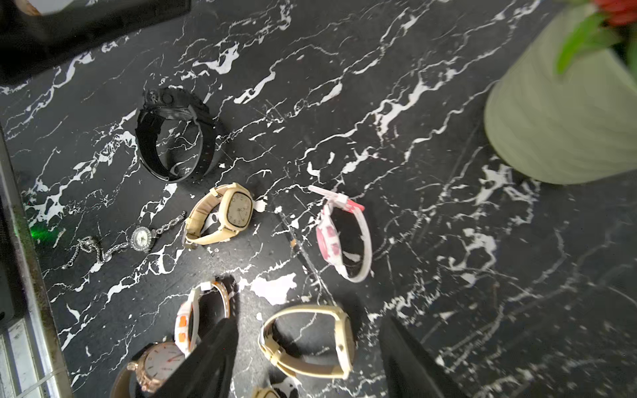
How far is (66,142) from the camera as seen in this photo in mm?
268

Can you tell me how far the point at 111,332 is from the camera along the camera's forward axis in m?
0.218

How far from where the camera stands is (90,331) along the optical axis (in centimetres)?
22.1

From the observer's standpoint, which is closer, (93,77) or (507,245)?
(507,245)

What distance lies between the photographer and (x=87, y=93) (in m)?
0.277

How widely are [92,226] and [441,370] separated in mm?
327

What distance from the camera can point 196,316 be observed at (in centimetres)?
19.2

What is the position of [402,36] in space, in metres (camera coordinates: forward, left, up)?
(0.228, -0.094, 0.157)

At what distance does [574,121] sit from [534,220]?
0.274ft

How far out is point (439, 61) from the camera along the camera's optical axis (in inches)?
8.56

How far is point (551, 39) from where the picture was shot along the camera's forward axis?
5.05 inches

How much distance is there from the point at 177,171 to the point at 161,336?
0.496ft

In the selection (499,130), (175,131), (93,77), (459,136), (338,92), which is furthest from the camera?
(93,77)

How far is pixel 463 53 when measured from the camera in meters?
0.215

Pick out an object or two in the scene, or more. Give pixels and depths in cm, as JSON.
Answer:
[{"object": "pink-and-white watch", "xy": [344, 234], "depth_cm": 20.2}, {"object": "cream watch", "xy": [306, 340], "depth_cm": 19.1}]

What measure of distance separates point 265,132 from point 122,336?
0.232 metres

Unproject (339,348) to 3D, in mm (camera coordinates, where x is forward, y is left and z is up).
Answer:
(158, -21, -97)

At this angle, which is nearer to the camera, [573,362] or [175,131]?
[573,362]
